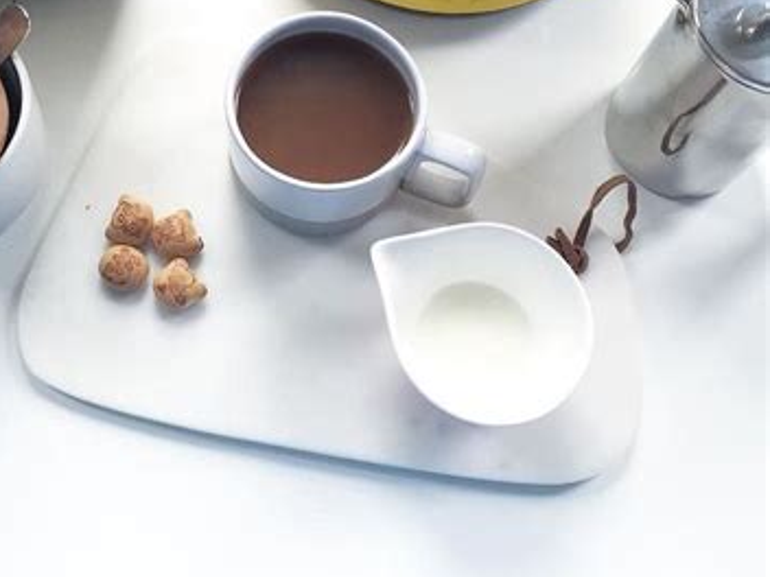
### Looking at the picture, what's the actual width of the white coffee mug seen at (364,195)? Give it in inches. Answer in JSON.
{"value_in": 3.4}

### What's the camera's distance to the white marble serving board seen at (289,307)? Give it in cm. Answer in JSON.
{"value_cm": 87.0}

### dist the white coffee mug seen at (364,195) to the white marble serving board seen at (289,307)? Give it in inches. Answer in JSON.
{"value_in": 2.6}

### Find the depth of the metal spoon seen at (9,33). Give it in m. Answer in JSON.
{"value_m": 0.835}

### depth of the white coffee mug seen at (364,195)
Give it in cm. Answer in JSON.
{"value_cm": 84.0}

